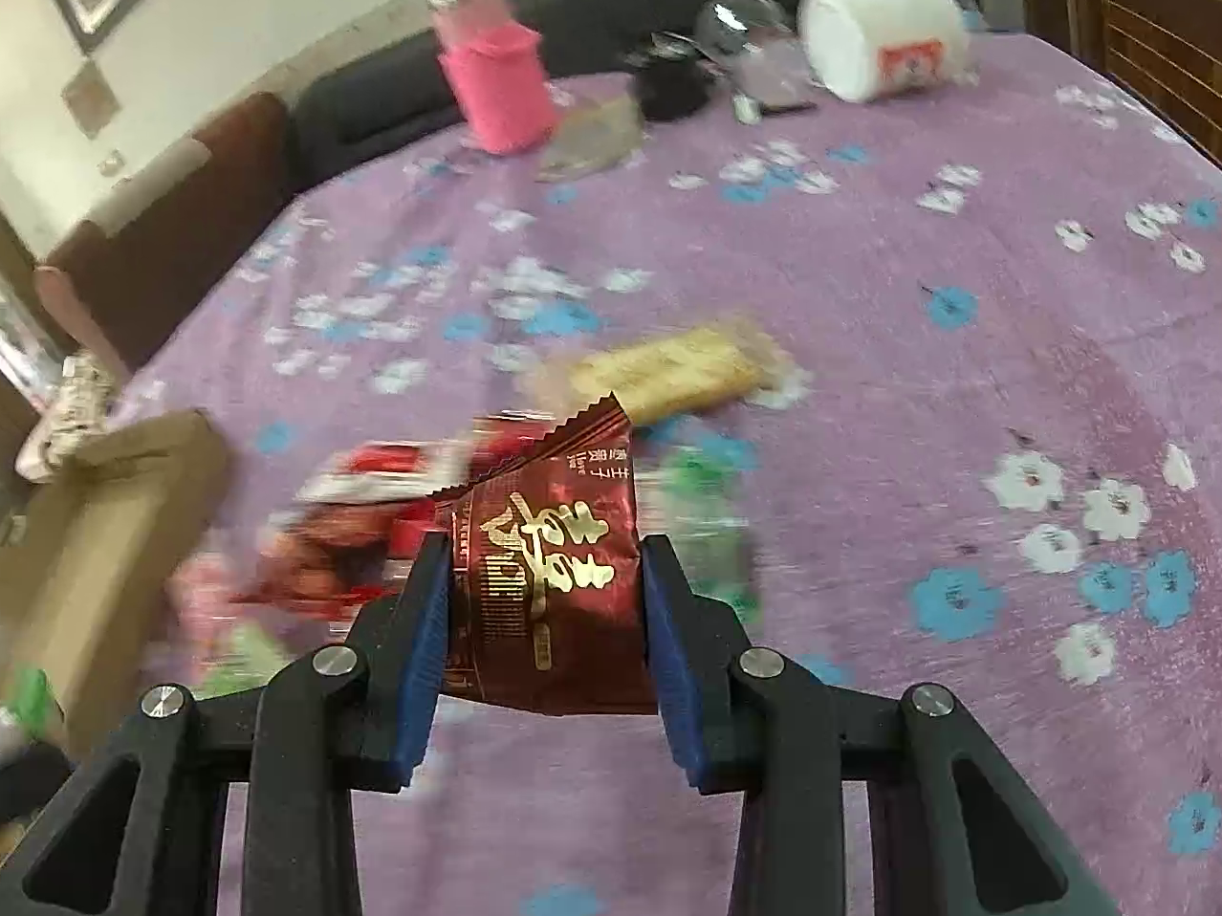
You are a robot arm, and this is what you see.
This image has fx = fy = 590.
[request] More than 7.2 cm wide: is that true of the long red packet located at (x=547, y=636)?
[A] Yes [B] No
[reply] B
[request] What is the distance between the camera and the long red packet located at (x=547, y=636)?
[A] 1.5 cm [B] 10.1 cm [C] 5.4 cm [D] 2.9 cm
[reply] B
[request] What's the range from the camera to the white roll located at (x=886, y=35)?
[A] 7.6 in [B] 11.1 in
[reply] B
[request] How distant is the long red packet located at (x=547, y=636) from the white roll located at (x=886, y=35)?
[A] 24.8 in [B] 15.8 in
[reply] B
